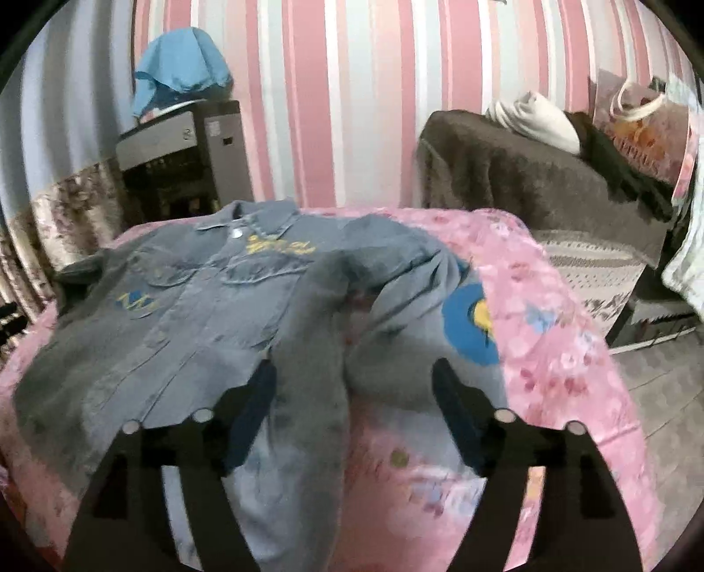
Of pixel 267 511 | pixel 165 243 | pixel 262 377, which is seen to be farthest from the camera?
pixel 165 243

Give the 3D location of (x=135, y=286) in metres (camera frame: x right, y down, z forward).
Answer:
(-0.333, -0.005, 0.318)

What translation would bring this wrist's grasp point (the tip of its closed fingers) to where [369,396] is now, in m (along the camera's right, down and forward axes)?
(0.012, 0.043, 0.059)

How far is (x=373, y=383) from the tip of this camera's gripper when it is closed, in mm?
65

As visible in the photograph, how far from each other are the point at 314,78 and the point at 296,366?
928 millimetres

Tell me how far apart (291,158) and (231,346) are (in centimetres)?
85.8

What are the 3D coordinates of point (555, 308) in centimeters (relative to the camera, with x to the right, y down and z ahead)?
(24.6, 2.4, 25.9)

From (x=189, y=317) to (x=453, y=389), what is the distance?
0.971 ft

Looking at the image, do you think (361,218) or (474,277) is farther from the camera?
(361,218)

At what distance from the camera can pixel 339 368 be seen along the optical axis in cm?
19.9

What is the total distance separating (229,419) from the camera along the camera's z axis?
0.218 ft

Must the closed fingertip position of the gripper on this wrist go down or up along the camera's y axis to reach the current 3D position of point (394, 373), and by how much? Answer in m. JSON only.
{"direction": "down", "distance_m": 0.023}

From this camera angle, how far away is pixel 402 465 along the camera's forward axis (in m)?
0.156

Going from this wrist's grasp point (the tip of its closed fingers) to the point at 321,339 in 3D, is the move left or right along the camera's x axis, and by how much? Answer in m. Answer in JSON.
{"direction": "left", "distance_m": 0.026}

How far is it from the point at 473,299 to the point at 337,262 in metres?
0.139

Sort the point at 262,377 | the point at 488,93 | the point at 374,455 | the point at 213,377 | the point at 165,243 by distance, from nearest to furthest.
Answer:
the point at 262,377 < the point at 374,455 < the point at 213,377 < the point at 165,243 < the point at 488,93

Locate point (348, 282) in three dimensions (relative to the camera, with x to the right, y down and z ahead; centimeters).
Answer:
(-0.4, -0.6, 27.1)

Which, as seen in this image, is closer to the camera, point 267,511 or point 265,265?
point 267,511

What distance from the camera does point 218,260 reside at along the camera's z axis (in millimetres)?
363

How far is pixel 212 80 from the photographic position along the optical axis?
567 millimetres

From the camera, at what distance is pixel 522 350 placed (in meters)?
0.222

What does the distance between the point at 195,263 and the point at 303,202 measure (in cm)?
72.3

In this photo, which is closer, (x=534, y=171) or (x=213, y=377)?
(x=213, y=377)

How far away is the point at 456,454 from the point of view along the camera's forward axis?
15.5 cm

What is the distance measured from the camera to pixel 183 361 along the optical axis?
21.6 cm

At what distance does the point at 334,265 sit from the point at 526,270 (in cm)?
27.7

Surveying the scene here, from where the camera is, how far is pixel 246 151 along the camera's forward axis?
2.893 feet
